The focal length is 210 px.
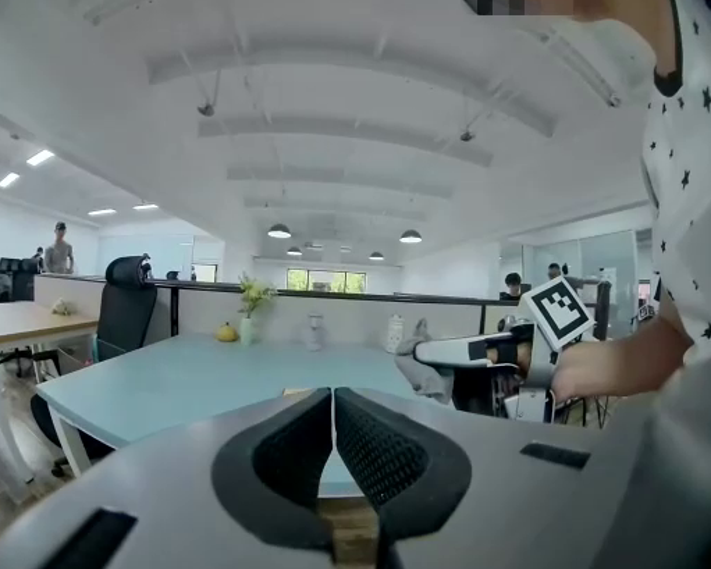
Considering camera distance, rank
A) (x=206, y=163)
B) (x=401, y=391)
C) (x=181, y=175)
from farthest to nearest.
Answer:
(x=206, y=163) > (x=181, y=175) > (x=401, y=391)

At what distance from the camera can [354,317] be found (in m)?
1.06

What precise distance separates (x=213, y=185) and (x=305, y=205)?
2.40m

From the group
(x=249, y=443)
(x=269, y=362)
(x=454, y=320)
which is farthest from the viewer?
(x=454, y=320)

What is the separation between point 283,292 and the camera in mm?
1001

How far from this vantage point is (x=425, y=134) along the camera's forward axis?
3.12 metres

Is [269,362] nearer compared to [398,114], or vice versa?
[269,362]

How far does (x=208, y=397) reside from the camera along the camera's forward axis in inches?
15.85

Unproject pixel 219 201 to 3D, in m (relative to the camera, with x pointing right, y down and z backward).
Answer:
(-2.789, -1.769, -3.667)

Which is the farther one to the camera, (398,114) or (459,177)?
(459,177)

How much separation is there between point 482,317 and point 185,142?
425.9 cm

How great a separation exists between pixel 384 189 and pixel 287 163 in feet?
7.17

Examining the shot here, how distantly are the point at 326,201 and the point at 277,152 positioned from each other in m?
1.89

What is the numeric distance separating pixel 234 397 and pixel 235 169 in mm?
4832

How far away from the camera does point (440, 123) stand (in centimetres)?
277.4

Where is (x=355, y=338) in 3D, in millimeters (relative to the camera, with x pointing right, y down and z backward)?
(3, 279, -1060)

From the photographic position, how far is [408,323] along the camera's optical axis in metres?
1.12

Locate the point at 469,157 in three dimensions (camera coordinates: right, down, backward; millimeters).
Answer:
(2172, -2348, -3416)

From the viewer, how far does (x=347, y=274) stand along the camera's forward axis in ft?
21.16

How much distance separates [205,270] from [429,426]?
18.834ft

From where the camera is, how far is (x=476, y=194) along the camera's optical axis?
164.01 inches

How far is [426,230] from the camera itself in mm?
5914
